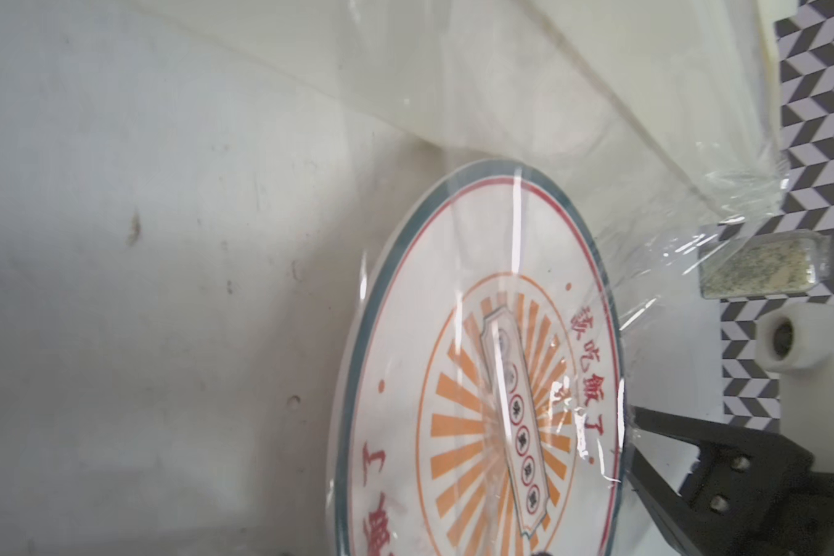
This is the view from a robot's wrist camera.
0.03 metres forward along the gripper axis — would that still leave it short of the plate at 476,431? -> Yes.
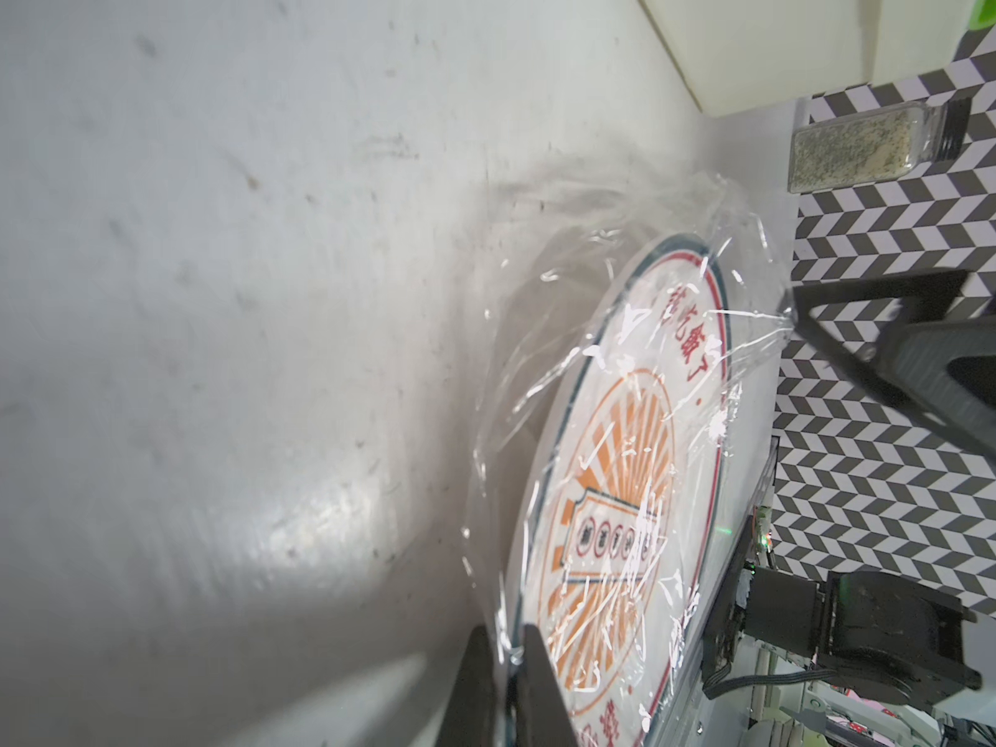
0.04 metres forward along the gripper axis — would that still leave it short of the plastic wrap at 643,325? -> Yes.
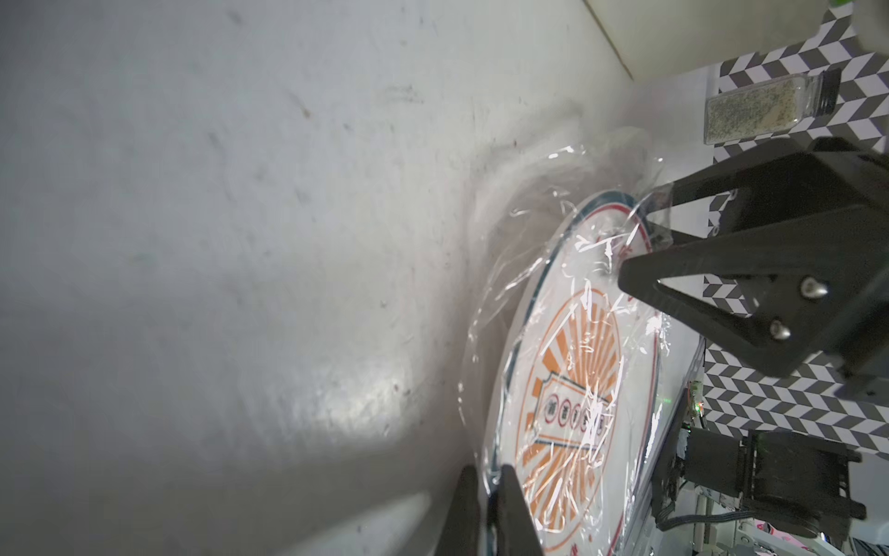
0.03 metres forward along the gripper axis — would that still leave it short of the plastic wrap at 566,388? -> Yes.
